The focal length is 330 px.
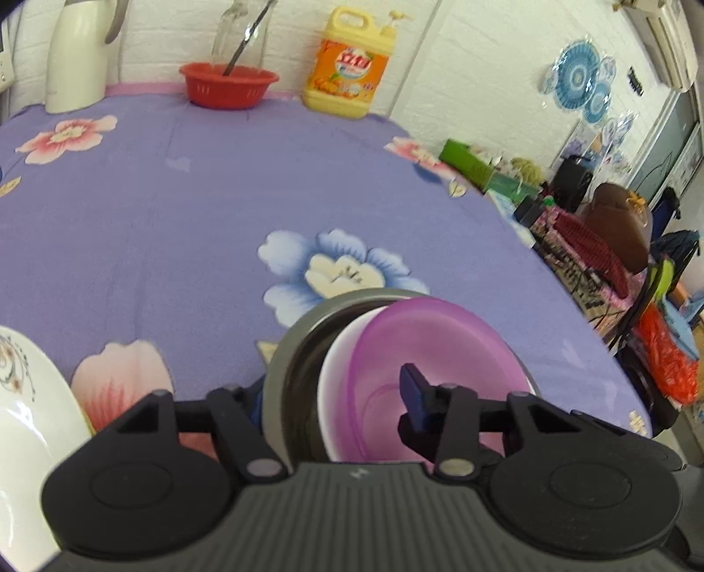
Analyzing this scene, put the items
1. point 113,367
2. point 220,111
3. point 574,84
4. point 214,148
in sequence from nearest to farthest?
1. point 113,367
2. point 214,148
3. point 220,111
4. point 574,84

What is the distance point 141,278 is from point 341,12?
0.601m

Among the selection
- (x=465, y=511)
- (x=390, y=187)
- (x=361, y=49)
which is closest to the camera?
(x=465, y=511)

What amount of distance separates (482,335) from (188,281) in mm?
185

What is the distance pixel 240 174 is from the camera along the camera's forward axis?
314mm

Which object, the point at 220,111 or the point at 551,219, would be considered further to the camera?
the point at 551,219

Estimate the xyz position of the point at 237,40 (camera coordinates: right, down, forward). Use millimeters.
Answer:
(-207, -414, 392)

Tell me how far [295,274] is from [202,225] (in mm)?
90

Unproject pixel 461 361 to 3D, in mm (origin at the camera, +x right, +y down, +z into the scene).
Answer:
(50, 35, 159)

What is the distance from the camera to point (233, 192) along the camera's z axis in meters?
0.287

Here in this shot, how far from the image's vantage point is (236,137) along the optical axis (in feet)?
1.254

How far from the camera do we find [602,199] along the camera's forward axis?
1099 millimetres

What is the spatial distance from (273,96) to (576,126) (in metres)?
1.193

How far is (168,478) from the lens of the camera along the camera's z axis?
0.049 m

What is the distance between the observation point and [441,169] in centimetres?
55.2

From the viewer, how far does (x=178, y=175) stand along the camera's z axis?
278 mm

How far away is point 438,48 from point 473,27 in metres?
0.128

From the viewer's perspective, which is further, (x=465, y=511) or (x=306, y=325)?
(x=306, y=325)

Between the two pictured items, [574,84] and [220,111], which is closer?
[220,111]

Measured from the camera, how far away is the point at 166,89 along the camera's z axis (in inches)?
18.00

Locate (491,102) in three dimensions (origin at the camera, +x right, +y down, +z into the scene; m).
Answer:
(0.391, -0.579, 0.824)

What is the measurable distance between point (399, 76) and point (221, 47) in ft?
1.496

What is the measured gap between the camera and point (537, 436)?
6.7 centimetres
